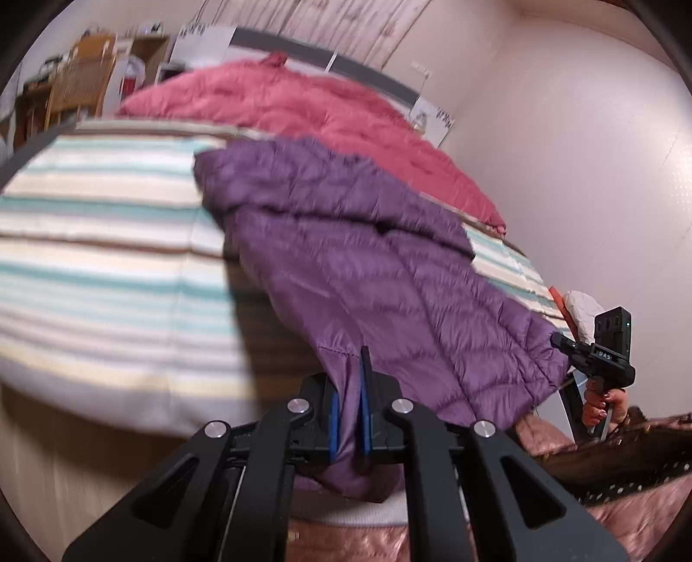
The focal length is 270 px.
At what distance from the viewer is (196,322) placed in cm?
19.8

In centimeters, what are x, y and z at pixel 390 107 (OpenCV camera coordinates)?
(39.2, -152.4, 183.9)

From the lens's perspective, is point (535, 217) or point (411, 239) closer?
point (411, 239)

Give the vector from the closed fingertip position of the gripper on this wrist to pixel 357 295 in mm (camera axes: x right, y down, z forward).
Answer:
(14, -28, 145)

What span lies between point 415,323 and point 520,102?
2500 millimetres

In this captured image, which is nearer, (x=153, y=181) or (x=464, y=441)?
(x=464, y=441)

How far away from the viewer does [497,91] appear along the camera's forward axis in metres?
1.70

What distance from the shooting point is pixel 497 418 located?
0.712 ft

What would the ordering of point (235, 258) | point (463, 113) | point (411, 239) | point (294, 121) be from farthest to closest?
point (463, 113), point (294, 121), point (411, 239), point (235, 258)

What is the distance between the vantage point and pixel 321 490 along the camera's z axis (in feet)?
0.28

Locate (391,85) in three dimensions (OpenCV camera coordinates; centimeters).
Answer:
(44.4, -191.6, 194.9)

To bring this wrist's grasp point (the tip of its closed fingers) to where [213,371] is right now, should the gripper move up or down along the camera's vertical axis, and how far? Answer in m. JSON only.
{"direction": "down", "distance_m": 0.027}

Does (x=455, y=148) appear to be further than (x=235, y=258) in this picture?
Yes

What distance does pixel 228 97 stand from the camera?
66.7cm

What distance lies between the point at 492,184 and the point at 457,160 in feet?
1.97

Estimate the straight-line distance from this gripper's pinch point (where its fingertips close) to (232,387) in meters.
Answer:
0.10

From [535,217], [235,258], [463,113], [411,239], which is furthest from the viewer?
[463,113]

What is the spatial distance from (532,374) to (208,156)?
54.1 centimetres

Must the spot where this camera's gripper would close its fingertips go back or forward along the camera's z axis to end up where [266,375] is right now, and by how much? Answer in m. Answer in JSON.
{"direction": "forward", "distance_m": 0.069}

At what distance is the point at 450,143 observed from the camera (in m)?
2.35

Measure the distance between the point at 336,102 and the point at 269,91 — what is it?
56.4cm

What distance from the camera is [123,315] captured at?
16.9 centimetres

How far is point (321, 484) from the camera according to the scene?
3.29 inches

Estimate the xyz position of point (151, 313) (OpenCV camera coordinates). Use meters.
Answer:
(-0.165, 0.021, 0.185)

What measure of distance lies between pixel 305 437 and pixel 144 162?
0.45 metres

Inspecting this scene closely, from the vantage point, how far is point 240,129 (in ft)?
1.56

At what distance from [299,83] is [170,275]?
1776mm
